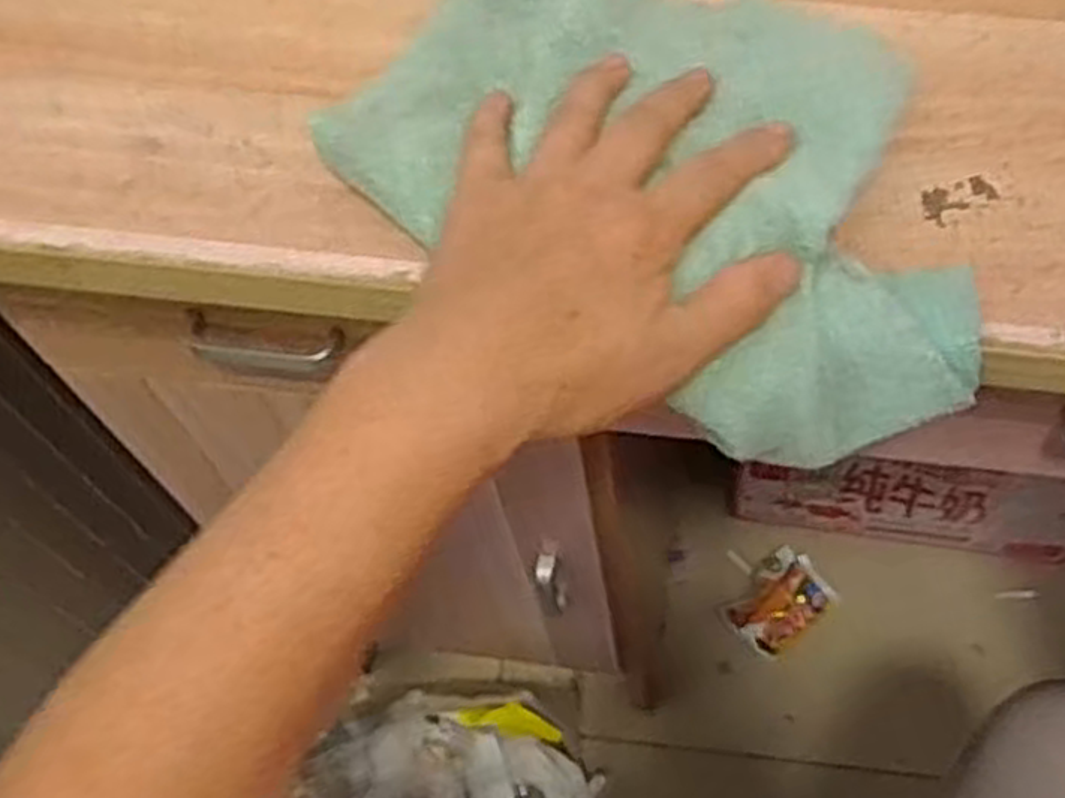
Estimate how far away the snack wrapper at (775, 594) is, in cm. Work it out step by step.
Endpoints: (741, 639), (814, 566)
Actual size ~ 10.1 cm
Apparent size = sqrt((814 - 741)**2 + (639 - 566)**2) = 103 px
Focal length ~ 1090 px
Depth = focal length * actual size / apparent size = 1090 * 10.1 / 103 = 106.9 cm
